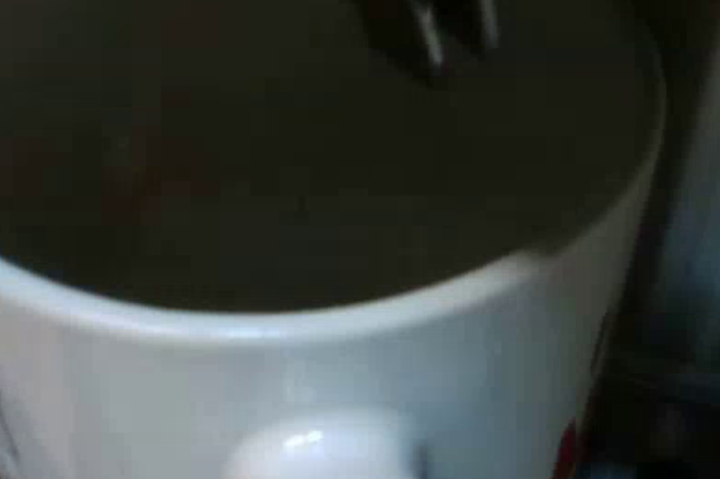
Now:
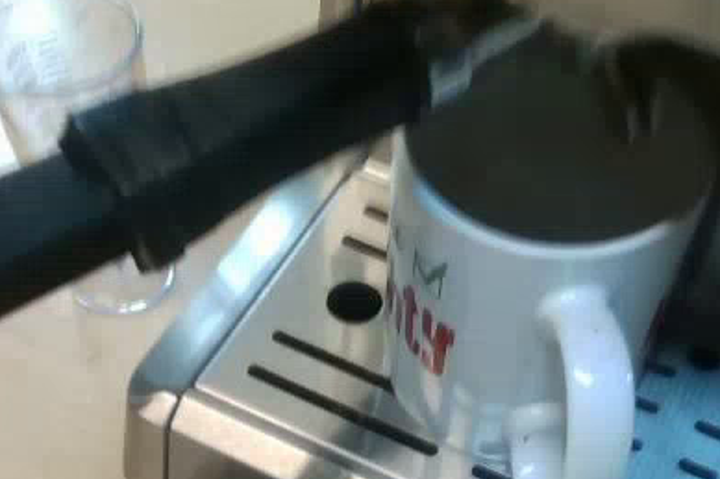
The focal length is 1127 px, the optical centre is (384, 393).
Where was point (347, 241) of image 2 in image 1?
hidden
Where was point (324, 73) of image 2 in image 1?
out of view
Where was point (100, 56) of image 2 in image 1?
out of view
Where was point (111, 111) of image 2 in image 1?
out of view
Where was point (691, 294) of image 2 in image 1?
[636, 370]
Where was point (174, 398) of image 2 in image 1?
out of view
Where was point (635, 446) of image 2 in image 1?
out of view
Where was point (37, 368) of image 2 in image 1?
out of view
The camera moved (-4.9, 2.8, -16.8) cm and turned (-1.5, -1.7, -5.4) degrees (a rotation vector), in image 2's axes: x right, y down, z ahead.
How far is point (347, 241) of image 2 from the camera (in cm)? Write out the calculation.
In image 1: hidden, so can't triangulate
Depth by eye ≈ 38.9 cm
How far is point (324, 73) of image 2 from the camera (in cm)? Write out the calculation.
In image 1: out of view, so can't triangulate
Depth by eye ≈ 22.6 cm
